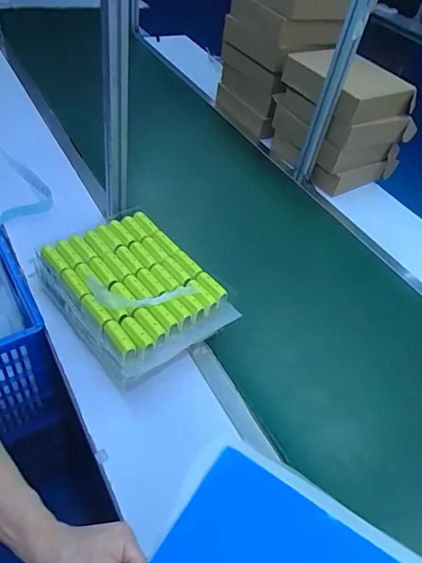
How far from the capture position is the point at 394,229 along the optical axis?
4.495ft

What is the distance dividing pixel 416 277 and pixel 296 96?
0.72 metres

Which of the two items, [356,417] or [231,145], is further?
[231,145]

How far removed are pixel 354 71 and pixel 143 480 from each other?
4.002 ft

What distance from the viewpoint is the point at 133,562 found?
1.418ft

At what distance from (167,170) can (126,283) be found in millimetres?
951

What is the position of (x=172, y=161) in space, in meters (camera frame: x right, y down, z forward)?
(-0.158, -0.486, 1.730)

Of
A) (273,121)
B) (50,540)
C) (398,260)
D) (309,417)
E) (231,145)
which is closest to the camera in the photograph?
(50,540)

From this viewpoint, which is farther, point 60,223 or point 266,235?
point 266,235

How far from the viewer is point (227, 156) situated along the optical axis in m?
1.72

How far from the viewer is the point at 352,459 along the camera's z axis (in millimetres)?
875

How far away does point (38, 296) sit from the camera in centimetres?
95.3

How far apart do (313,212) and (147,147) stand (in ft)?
2.52

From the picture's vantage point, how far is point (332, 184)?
4.613ft

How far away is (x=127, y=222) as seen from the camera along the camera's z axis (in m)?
1.01

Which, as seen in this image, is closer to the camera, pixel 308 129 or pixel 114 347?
pixel 114 347

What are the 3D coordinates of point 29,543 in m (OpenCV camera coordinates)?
(-0.180, 0.261, 0.425)

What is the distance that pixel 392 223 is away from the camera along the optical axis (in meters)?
1.39

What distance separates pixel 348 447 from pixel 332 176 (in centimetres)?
85.5

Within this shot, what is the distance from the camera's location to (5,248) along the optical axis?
1.06 m

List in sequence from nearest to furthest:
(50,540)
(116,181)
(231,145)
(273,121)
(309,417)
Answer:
1. (50,540)
2. (309,417)
3. (116,181)
4. (273,121)
5. (231,145)

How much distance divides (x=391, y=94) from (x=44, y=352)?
47.01 inches

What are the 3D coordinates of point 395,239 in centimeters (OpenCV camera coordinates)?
(57.7, -13.1, 133.3)
